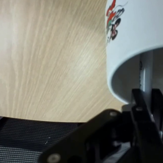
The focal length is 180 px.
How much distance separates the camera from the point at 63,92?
350 millimetres

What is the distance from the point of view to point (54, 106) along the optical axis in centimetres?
39.8

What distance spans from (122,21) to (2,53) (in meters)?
0.199

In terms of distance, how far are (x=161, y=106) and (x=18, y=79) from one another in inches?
10.16

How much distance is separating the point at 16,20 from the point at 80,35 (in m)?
0.076

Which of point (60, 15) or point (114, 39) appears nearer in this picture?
point (114, 39)

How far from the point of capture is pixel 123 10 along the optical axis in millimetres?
142

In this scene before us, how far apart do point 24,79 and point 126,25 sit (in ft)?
0.769

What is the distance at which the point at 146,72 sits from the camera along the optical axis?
156 mm

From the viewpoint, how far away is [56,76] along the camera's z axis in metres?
0.313

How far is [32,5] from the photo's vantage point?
0.210m

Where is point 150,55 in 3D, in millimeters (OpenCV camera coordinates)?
(61, -23, 155)

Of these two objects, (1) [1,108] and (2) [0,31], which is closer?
(2) [0,31]

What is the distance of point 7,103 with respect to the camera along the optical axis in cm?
40.3

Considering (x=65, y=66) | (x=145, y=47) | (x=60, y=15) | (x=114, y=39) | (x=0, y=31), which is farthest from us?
(x=65, y=66)

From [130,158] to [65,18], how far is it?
0.581ft

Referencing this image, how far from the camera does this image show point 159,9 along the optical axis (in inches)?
4.69

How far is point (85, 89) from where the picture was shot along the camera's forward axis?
1.106 ft

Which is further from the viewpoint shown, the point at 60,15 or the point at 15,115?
the point at 15,115

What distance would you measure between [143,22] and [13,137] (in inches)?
33.14

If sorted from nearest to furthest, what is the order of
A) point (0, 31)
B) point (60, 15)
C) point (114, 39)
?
point (114, 39) → point (60, 15) → point (0, 31)

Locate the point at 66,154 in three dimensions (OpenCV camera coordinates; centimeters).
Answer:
(-0.7, 3.4, 8.8)

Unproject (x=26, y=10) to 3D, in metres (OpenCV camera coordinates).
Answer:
(-0.060, -0.078, 0.217)
